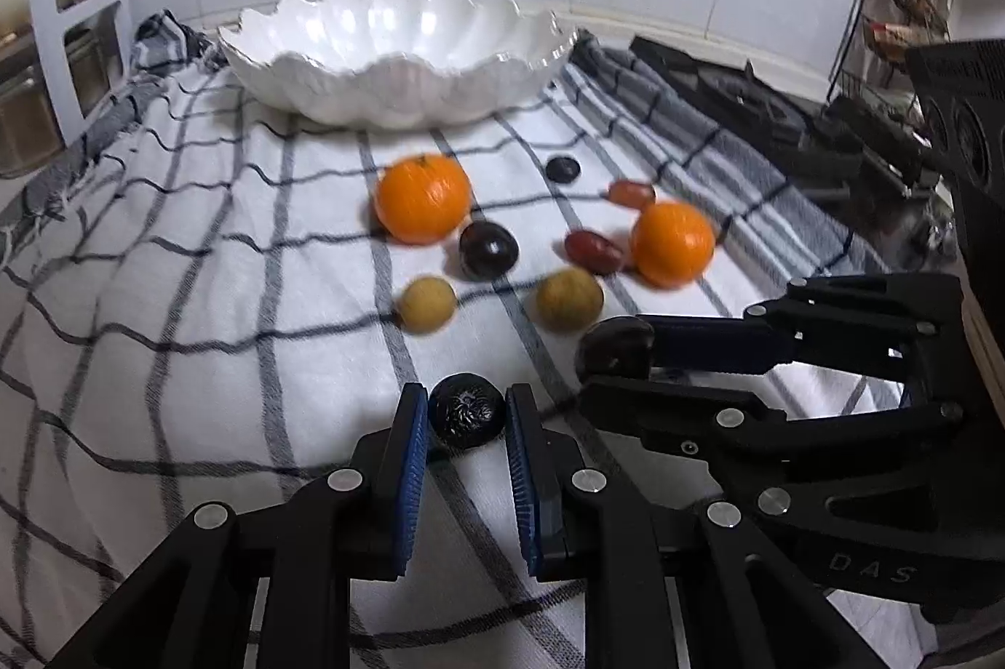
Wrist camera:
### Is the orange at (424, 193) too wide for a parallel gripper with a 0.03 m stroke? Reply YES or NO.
YES

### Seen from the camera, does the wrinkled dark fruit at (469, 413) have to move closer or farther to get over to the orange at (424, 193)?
farther

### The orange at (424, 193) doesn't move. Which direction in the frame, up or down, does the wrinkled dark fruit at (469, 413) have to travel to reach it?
up

